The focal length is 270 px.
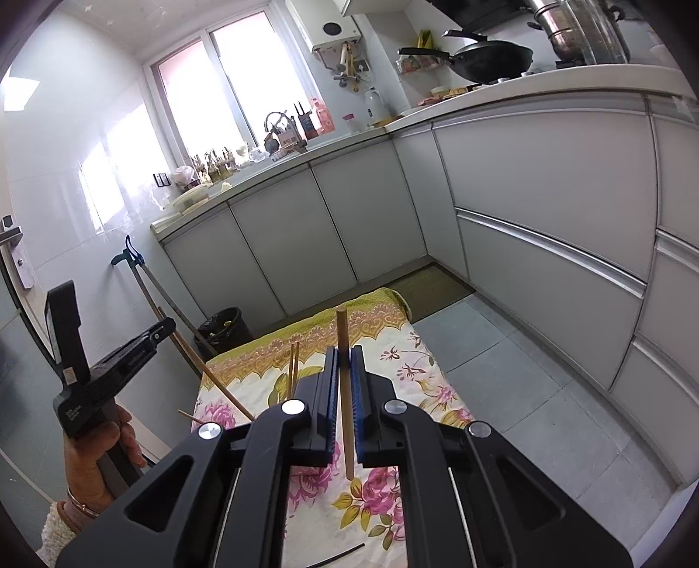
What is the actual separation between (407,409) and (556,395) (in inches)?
31.45

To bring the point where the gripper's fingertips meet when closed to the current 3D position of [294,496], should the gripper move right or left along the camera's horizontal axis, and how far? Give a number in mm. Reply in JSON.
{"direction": "left", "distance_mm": 84}

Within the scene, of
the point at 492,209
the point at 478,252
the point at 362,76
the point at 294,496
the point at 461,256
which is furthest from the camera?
the point at 362,76

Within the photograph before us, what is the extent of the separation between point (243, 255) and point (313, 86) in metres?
1.23

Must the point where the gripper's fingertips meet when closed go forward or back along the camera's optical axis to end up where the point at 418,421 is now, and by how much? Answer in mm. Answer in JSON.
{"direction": "back", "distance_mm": 58}

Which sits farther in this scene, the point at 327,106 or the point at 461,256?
the point at 327,106

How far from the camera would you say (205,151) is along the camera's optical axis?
58.95 inches

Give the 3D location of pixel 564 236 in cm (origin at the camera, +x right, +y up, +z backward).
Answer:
(48.9, 11.6, -44.5)

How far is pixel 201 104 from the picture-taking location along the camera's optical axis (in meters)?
1.38

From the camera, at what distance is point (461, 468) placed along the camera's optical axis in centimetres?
6.1

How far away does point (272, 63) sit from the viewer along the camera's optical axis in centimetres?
134.2

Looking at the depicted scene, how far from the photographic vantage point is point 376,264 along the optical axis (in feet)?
4.45

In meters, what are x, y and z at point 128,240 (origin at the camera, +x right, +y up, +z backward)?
(-0.732, 0.162, -0.682)

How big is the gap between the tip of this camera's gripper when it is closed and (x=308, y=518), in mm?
357

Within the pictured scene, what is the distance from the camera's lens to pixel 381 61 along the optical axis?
1.18 m

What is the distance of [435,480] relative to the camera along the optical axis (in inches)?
1.93

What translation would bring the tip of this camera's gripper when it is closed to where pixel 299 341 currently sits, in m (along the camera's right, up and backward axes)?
(-0.125, -0.105, -0.584)

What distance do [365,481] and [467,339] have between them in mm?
708

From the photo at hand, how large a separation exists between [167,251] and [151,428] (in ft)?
2.77

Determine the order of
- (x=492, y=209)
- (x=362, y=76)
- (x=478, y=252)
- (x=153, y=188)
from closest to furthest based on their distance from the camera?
(x=492, y=209) → (x=478, y=252) → (x=153, y=188) → (x=362, y=76)

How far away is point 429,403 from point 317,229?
97.0 cm

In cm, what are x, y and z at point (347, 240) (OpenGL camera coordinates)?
(1.4, 23.2, -127.3)

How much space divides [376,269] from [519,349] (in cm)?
80.8

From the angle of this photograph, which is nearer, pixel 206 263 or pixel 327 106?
pixel 206 263

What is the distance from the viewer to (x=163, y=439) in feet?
1.99

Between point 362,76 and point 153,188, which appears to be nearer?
point 153,188

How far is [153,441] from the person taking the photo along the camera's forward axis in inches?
18.37
